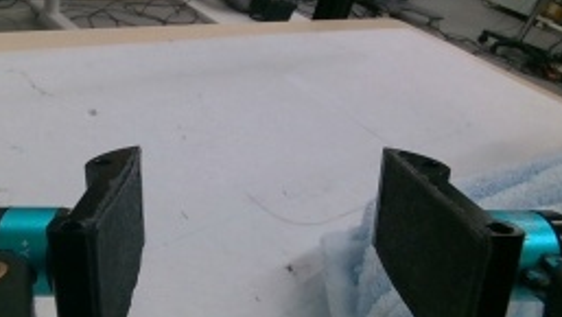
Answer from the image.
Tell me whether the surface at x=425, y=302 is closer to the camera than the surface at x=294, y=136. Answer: Yes.
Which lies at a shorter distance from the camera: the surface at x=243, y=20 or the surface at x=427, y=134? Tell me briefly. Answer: The surface at x=427, y=134, I think.
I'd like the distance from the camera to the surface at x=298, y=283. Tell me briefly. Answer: I'd say 22.0 cm.
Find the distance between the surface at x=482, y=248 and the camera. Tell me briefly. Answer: 7.4 cm from the camera.
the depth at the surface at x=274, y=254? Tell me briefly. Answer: 23.0 cm from the camera.
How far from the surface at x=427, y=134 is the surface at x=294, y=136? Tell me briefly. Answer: That's roughly 13.0 cm.
